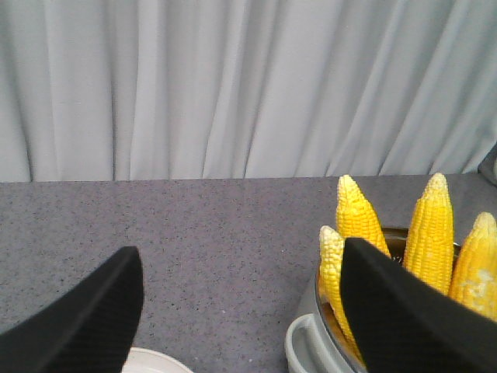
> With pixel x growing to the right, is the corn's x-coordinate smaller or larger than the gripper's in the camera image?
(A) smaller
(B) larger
B
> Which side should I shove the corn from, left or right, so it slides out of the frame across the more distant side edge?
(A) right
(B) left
A
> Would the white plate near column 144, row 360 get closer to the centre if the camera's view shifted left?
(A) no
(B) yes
B
